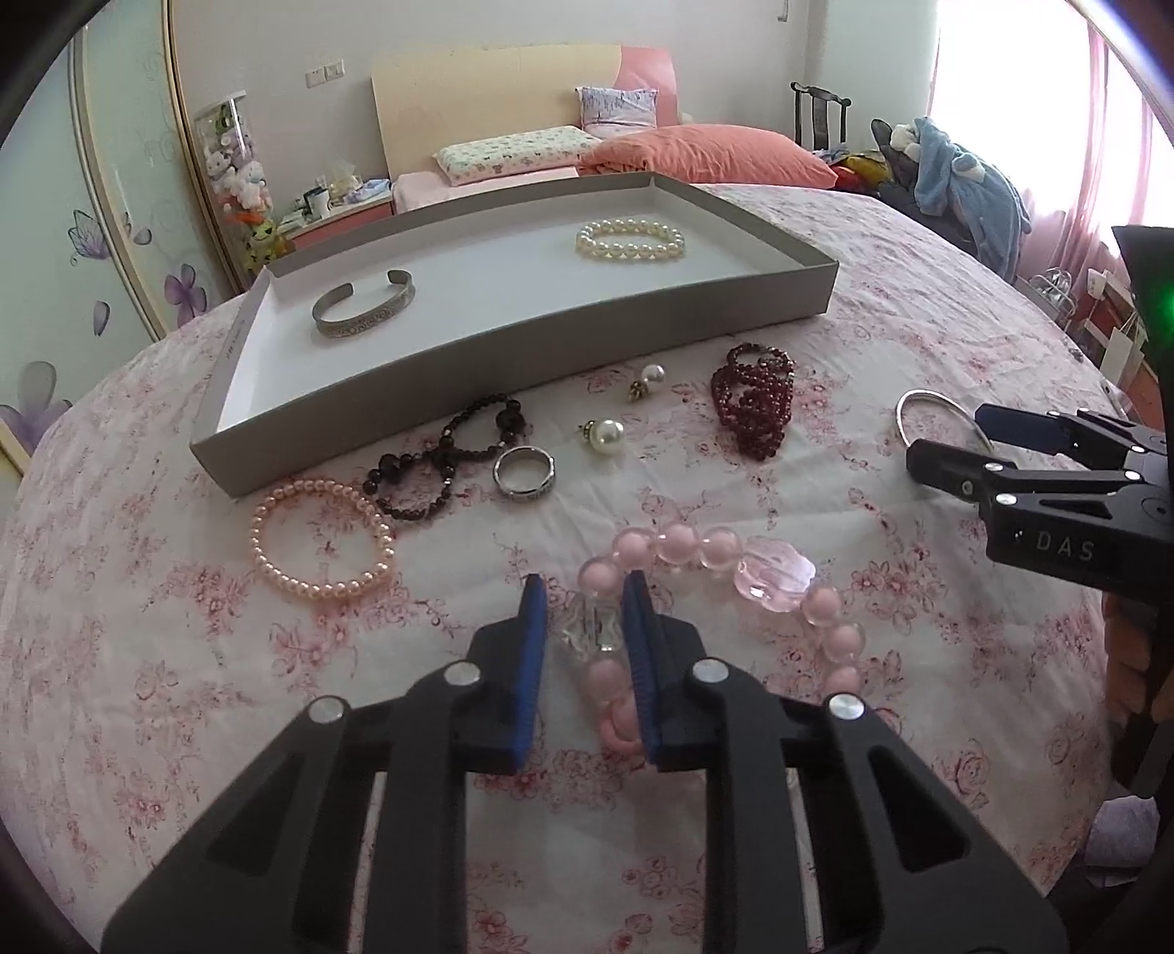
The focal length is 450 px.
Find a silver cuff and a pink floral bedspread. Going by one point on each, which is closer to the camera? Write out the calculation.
Silver cuff: pixel (523, 452), depth ≈ 16.0 cm
Pink floral bedspread: pixel (588, 853), depth ≈ 8.4 cm
Compare the depths: 8.4 < 16.0
Closer: pink floral bedspread
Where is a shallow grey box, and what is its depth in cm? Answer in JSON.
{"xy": [527, 296], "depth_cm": 23.6}
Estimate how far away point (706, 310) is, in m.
0.187
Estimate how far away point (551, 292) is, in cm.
23.7
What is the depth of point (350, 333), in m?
0.221
